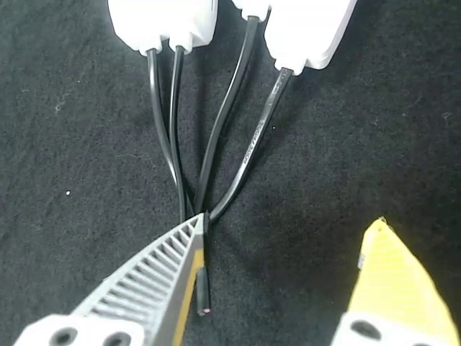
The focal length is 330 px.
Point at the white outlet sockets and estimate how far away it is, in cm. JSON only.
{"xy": [162, 21], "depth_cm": 15.8}
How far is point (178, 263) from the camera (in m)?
0.105
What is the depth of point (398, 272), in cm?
9.7
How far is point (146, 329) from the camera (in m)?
0.077
